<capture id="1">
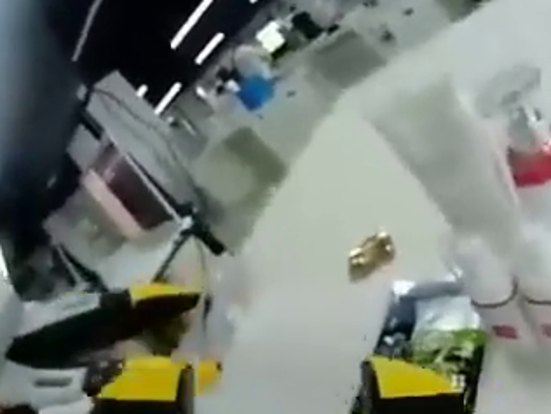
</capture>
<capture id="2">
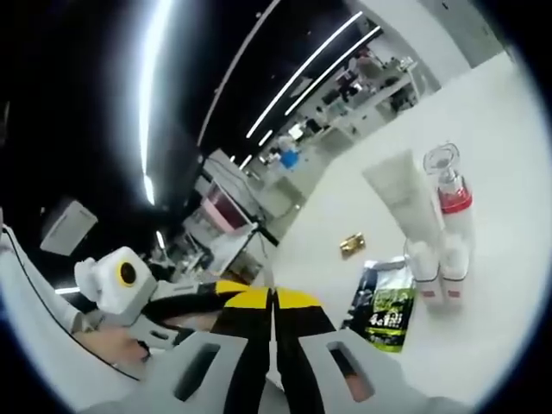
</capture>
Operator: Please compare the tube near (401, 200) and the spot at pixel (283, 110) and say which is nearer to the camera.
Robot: tube near (401, 200)
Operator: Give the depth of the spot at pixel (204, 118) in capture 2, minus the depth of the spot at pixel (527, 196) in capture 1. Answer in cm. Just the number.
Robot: 306.8
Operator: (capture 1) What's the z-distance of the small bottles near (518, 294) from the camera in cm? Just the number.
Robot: 16.0
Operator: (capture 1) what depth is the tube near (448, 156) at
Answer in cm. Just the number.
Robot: 18.9
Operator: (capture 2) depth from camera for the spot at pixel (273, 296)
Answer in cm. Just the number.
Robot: 10.3
